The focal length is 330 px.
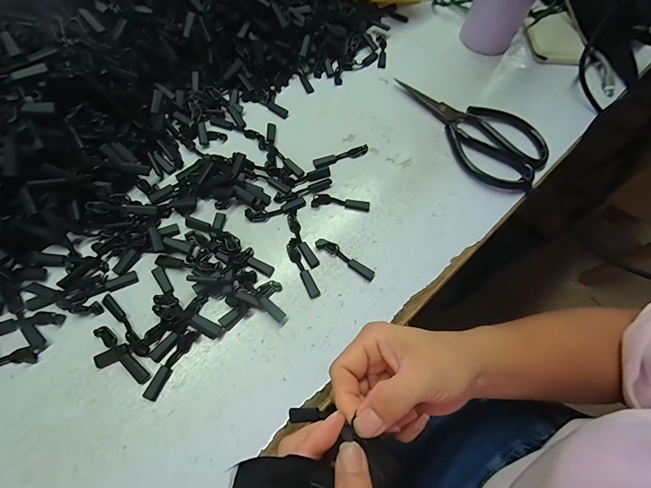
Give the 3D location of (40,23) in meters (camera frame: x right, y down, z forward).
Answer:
(-0.222, -0.172, 0.260)

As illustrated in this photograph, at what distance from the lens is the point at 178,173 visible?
31.9 centimetres

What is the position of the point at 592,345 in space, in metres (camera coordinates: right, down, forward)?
(0.211, 0.080, 0.265)

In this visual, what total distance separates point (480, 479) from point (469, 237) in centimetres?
20.7

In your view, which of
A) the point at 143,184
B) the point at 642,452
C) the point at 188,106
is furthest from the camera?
the point at 188,106

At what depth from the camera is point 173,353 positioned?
0.256 meters

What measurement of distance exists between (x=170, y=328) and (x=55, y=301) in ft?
0.308

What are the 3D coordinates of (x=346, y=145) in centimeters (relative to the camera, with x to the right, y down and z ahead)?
(2.2, -10.3, 34.9)

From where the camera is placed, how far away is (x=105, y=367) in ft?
0.813

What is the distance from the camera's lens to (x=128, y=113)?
30.2 cm

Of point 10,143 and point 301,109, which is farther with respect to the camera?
point 301,109

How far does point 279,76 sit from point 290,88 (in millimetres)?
17

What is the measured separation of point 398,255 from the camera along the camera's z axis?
0.984 feet

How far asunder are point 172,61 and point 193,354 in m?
0.283

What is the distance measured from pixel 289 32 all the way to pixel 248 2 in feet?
0.154

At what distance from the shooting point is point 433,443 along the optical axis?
34.0cm

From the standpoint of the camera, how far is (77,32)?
0.876 feet

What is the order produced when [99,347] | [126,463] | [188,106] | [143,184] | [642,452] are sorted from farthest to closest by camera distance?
[188,106], [143,184], [99,347], [126,463], [642,452]

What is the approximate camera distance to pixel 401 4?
44.4cm

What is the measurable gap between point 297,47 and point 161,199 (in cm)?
22.2

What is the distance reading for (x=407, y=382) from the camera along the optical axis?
19.4 cm

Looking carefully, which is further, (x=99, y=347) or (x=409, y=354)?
(x=99, y=347)

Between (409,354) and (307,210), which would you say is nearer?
(409,354)
